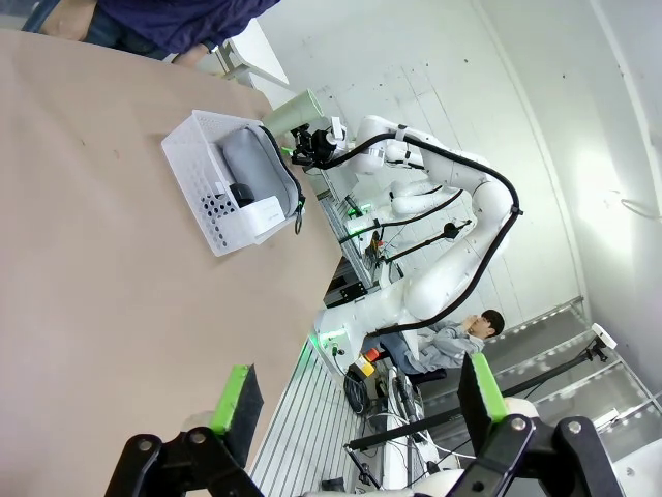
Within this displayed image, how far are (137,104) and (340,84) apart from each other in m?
2.73

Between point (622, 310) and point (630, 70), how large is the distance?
188.0cm

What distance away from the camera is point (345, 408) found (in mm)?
1092

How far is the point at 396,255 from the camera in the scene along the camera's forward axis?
103.80 inches

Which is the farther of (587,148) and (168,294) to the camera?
(587,148)

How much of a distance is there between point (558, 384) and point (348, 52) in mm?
3203

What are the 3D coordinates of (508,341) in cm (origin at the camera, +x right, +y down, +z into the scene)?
(163.0, 79.9, 312.0)

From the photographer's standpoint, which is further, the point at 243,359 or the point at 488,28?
the point at 488,28

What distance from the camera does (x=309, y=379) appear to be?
0.96 metres

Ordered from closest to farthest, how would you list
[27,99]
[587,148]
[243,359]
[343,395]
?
[27,99] < [243,359] < [343,395] < [587,148]

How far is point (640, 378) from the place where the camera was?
215.8cm

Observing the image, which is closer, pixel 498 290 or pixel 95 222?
pixel 95 222

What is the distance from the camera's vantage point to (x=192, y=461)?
8.1cm

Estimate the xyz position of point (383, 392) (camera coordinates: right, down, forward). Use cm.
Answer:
(19.3, 51.0, 130.8)

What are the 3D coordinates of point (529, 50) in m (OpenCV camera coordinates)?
(1.381, -1.418, 2.085)

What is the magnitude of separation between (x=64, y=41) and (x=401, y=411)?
4.632 feet

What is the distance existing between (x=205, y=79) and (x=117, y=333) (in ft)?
2.07

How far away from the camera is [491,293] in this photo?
316.2cm

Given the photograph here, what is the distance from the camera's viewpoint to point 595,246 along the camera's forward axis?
2.44m

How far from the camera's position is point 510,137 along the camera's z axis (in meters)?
2.69

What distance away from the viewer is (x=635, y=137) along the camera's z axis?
1.46 meters

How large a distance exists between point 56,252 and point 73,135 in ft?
0.49

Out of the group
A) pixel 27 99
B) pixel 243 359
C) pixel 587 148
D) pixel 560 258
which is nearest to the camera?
pixel 27 99
